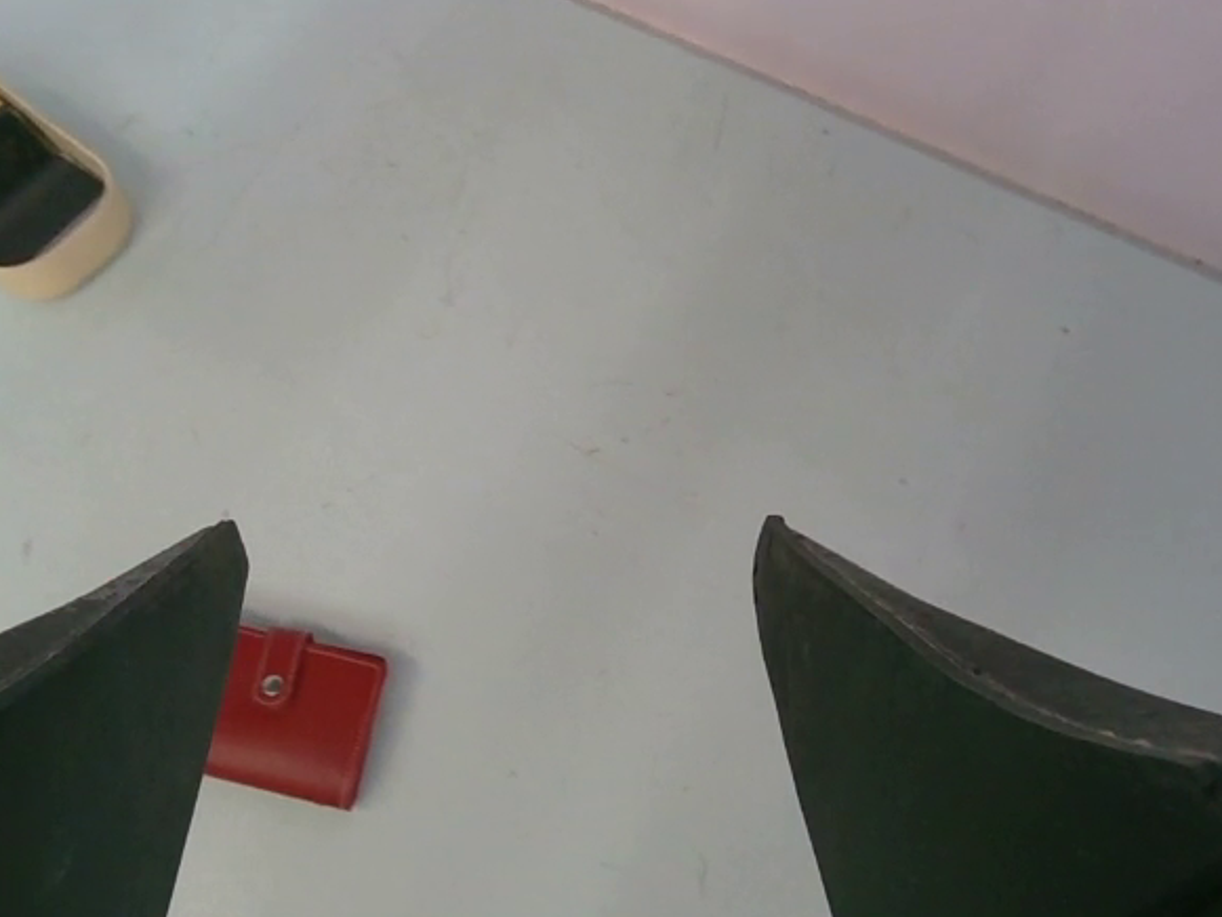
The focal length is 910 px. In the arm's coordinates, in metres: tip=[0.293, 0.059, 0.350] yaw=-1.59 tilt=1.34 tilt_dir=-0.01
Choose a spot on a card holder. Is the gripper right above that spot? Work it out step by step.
Card holder: at (303, 684)
Going straight down, the gripper lands at: (529, 766)
Offset right in the image ≈ -0.114 m
Offset up in the image ≈ 0.038 m
Image right, in the arm's axes = (cos(yaw), sin(yaw)) = (cos(-1.59), sin(-1.59)) = (-0.019, -1.000)
Image up, in the arm's axes = (-sin(yaw), cos(yaw)) = (1.000, -0.019)
Move = offset right * image right + offset up * image up = -0.114 * (-0.019, -1.000) + 0.038 * (1.000, -0.019) = (0.040, 0.113) m
Target = tip + move = (0.293, 0.059) + (0.040, 0.113) = (0.333, 0.172) m
Length of the move = sqrt(0.040^2 + 0.113^2) = 0.120 m
Lined up (within 0.02 m)? 0.120 >= 0.02, so no
